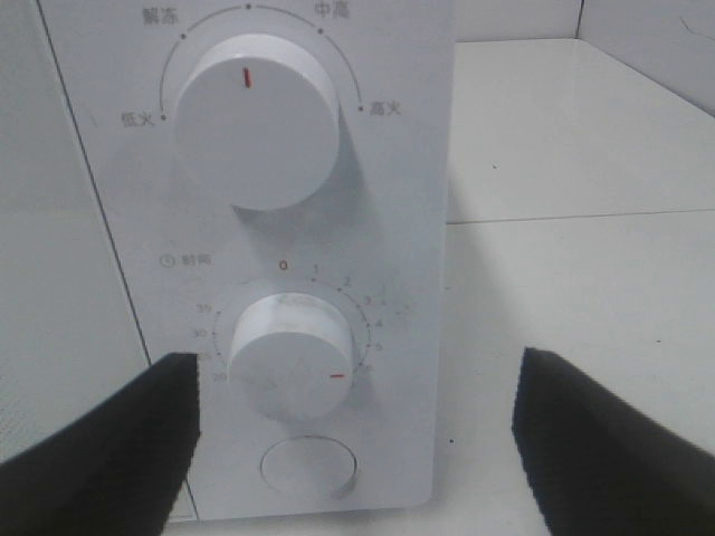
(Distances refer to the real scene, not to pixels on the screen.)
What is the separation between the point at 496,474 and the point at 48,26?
0.24 metres

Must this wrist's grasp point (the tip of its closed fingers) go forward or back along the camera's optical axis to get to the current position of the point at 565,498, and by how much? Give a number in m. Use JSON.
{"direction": "back", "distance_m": 0.022}

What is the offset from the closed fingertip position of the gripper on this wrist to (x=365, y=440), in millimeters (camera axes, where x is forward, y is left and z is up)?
(83, -3, -39)

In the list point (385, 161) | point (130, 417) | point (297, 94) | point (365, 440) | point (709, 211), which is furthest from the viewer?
point (709, 211)

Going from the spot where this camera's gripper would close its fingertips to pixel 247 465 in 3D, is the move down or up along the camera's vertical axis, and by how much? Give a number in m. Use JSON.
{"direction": "down", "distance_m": 0.049}

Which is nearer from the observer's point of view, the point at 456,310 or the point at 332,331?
the point at 332,331

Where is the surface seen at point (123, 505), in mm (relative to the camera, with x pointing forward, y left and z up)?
(84, 35, -39)

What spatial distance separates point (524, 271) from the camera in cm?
39.1

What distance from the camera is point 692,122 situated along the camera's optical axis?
0.62 m

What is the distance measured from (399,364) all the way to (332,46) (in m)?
0.10

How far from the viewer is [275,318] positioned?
15.8 centimetres

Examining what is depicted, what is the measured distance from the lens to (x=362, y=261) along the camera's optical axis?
0.533 ft

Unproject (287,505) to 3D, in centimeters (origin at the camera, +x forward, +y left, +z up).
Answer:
(22.1, 2.7, -10.2)

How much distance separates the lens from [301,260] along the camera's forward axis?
6.34 inches

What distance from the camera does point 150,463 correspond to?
9.4 cm

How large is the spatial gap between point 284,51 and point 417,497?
0.18 metres

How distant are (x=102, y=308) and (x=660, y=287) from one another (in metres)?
0.34

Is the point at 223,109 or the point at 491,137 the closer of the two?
the point at 223,109

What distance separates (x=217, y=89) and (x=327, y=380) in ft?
0.29

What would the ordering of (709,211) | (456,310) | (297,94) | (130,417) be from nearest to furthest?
(130,417) → (297,94) → (456,310) → (709,211)

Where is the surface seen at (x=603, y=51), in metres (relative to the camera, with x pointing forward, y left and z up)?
(0.880, -0.385, 0.304)

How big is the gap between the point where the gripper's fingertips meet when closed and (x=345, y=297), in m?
0.05

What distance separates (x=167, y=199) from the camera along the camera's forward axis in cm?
14.9

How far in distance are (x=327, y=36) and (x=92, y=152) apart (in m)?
0.07

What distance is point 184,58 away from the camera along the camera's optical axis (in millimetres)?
131

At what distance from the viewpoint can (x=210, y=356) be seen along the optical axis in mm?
179

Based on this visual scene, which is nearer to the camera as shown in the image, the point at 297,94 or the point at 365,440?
the point at 297,94
